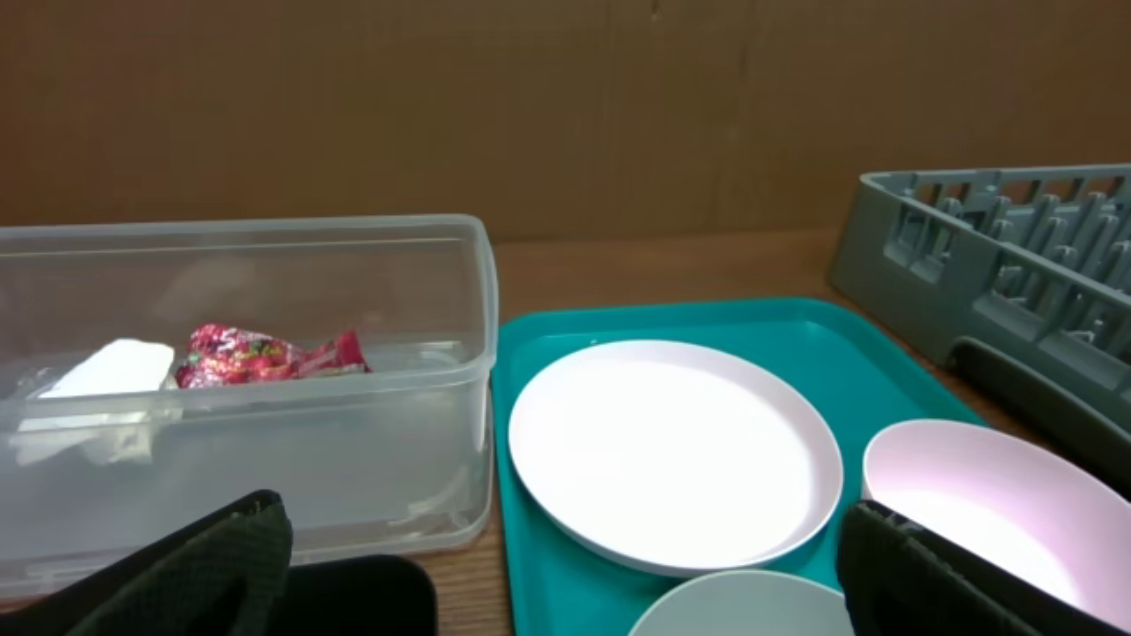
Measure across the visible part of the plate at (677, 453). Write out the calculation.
Actual size ≈ 18.0 cm
Edge pixels: (513, 459), (840, 459)
Size in the image = 840 - 513 = 327 px
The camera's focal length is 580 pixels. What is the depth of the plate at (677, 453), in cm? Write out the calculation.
Depth = focal length × actual size / size in the image = 580 × 18.0 / 327 = 31.9 cm
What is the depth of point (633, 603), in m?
0.26
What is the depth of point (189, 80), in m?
0.50
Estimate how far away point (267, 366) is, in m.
0.37
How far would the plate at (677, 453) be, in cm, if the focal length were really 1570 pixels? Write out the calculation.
Depth = focal length × actual size / size in the image = 1570 × 18.0 / 327 = 86.4 cm
